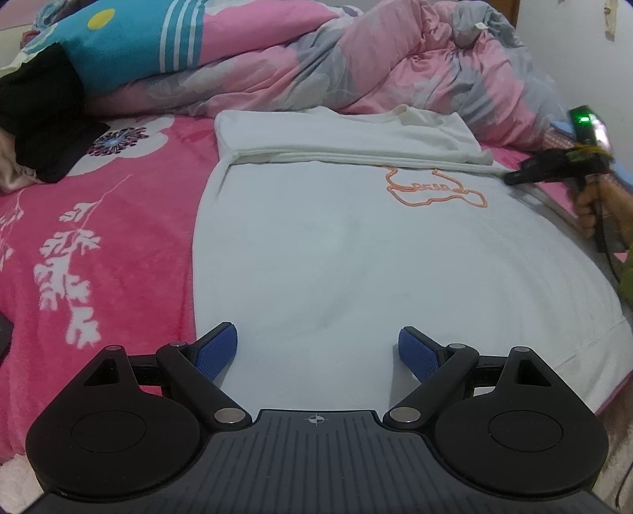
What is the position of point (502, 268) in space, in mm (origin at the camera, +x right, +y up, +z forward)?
(161, -8, 222)

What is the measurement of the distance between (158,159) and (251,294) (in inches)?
10.85

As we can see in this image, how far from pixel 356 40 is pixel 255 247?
0.502 m

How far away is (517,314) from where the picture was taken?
0.182 m

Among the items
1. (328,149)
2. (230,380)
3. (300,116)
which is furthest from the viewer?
(300,116)

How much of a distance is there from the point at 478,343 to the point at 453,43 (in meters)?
0.809

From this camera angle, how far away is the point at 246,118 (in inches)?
16.09

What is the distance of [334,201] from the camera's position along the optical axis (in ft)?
0.901

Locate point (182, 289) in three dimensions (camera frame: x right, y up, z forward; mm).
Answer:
(-85, -19, 173)

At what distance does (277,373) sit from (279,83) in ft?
1.570

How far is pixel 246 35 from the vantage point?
43.3 cm

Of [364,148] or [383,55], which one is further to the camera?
[383,55]

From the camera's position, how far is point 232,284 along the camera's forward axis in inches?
7.04

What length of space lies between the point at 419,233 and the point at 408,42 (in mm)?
572

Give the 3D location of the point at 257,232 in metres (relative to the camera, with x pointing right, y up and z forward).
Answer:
(-0.046, 0.021, 0.223)

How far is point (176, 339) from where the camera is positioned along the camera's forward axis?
148 mm

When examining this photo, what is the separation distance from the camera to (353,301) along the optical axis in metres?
0.182

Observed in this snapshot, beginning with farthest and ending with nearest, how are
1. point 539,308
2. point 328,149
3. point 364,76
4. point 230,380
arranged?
1. point 364,76
2. point 328,149
3. point 539,308
4. point 230,380

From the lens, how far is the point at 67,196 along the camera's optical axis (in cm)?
24.9

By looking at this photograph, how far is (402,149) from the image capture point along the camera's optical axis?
1.270 ft

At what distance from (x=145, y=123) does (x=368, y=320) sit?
53.8cm

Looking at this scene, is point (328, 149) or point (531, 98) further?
point (531, 98)

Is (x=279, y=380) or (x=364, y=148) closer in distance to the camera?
(x=279, y=380)
